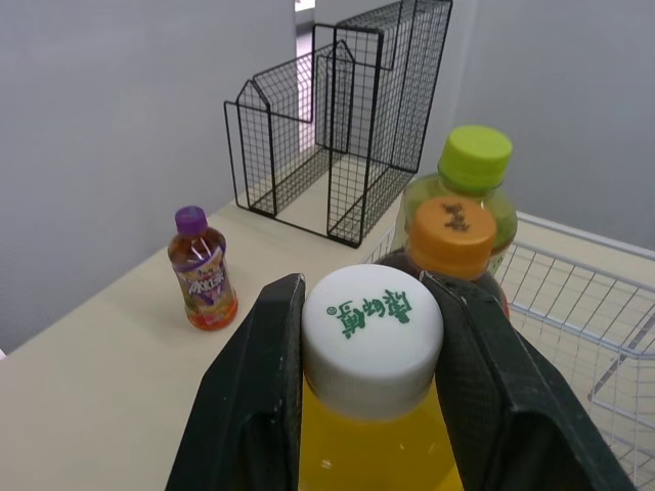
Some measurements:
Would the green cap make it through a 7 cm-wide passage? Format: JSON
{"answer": true}
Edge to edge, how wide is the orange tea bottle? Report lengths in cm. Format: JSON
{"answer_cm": 5.0}
